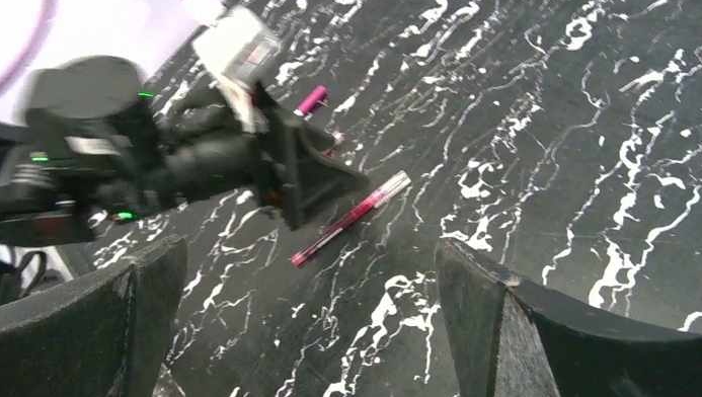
the spot at pixel (x=685, y=14) camera range = 0.418m.
sensor-to-spot at pixel (x=21, y=335) distance = 0.067m.
sensor-to-spot at pixel (x=433, y=296) distance = 0.375m.
true distance the spot at pixel (x=701, y=28) to the spot at pixel (x=546, y=362) = 0.471m.
the spot at pixel (x=685, y=14) / the spot at pixel (x=669, y=210) distance = 0.208m.
lens-to-spot at pixel (x=701, y=28) distance = 0.405m.
lens-to-spot at pixel (x=404, y=250) distance = 0.404m.
camera-to-spot at pixel (x=669, y=210) distance = 0.342m.
